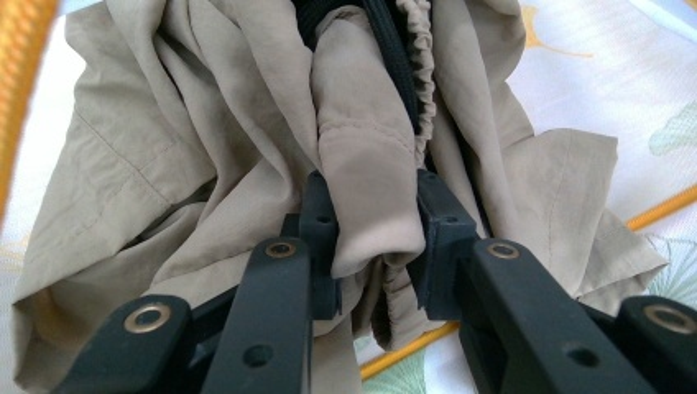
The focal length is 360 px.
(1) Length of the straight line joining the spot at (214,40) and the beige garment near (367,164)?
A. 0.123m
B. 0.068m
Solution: B.
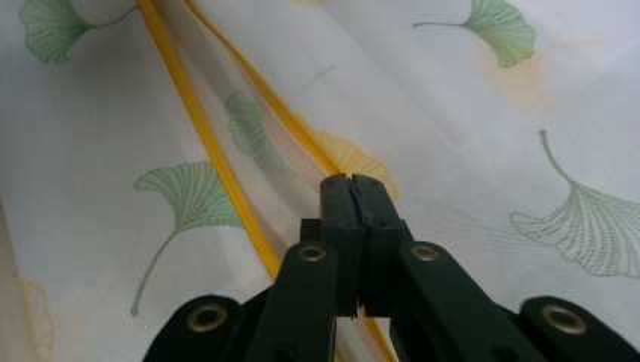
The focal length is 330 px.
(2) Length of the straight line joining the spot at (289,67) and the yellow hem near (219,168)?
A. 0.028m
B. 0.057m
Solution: B.
